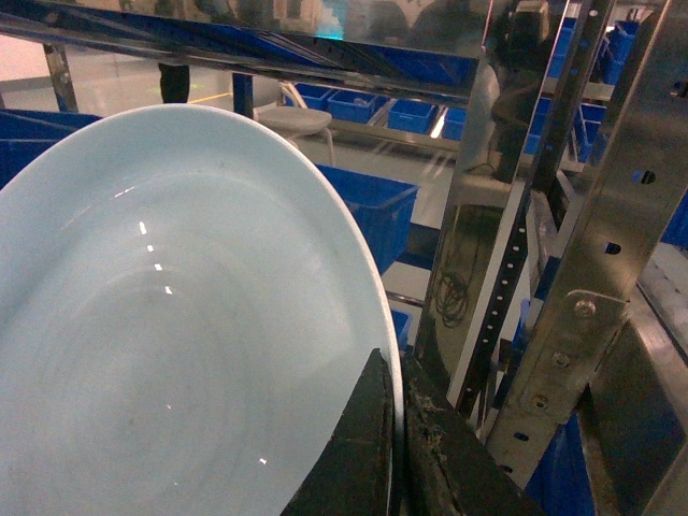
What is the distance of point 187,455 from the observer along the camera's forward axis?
0.123m

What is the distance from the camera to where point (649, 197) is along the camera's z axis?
0.261 meters

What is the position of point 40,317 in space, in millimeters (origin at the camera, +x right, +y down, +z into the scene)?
(-104, 17, 145)

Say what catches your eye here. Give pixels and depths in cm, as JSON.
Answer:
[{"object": "perforated steel post", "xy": [591, 270], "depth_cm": 29.7}]

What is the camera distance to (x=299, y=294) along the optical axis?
120 millimetres

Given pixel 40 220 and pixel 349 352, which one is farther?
pixel 40 220

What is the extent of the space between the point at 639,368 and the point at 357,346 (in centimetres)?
28.2

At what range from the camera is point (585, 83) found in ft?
2.312

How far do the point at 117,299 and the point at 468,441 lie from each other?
0.123 m

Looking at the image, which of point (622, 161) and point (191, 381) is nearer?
point (191, 381)

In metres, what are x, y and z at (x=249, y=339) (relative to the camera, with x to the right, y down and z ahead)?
(-0.029, 0.021, 0.125)

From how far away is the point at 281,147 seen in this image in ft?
0.374

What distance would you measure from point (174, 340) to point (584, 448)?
1.164ft

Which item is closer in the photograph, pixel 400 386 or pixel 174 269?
pixel 400 386

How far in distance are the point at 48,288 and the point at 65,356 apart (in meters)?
0.024

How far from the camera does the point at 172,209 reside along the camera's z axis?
141 mm

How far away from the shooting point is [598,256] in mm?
291

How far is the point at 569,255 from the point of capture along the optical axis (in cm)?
29.8
